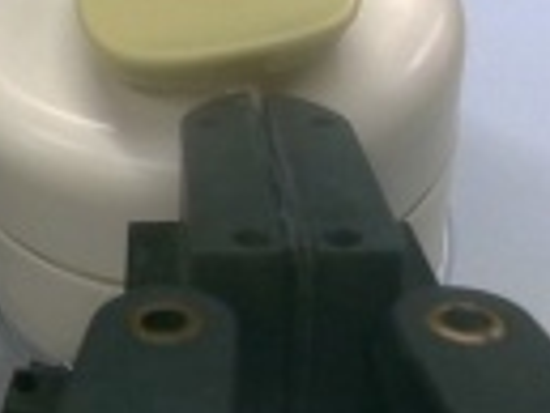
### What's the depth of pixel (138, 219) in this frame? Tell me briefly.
Maybe 10.3 cm.

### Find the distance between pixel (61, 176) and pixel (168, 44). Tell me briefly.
Close to 2.8 cm.

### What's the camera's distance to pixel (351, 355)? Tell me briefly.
Looks like 8.3 cm.

